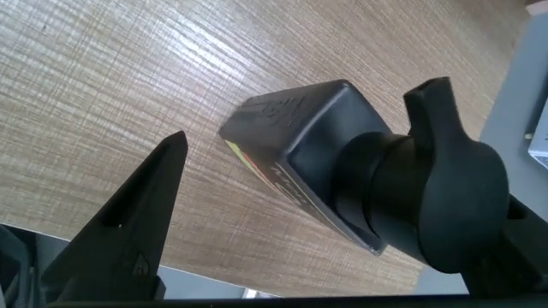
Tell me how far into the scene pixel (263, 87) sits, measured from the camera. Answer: 17.8 cm
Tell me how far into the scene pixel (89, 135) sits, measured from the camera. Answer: 14.6 cm
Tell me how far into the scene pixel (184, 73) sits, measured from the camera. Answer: 15.8 cm
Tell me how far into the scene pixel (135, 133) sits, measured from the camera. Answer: 15.4 cm
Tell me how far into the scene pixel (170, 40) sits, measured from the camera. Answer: 15.3 cm
